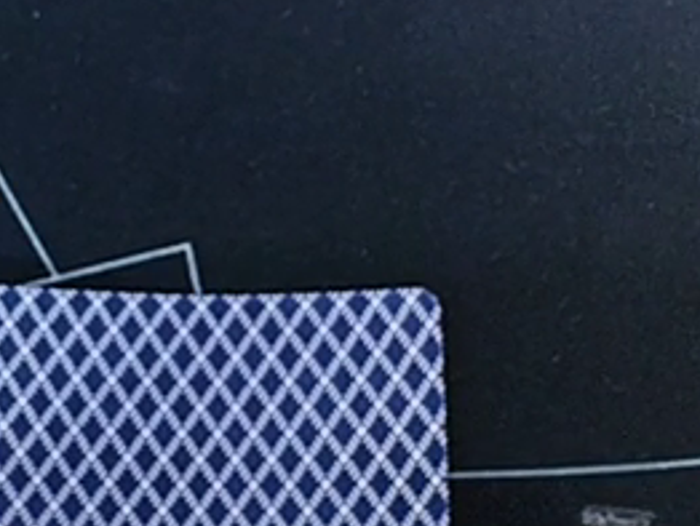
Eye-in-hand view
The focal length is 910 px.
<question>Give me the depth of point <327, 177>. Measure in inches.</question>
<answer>4.6 inches</answer>
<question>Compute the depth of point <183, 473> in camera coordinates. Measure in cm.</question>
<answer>9.3 centimeters</answer>
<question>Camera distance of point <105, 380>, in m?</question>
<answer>0.095 meters</answer>
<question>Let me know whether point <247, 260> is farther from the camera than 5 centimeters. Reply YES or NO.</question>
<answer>YES</answer>
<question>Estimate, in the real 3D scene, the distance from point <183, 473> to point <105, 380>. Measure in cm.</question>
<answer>1.3 centimeters</answer>
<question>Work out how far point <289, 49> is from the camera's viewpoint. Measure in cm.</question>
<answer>12.1 centimeters</answer>
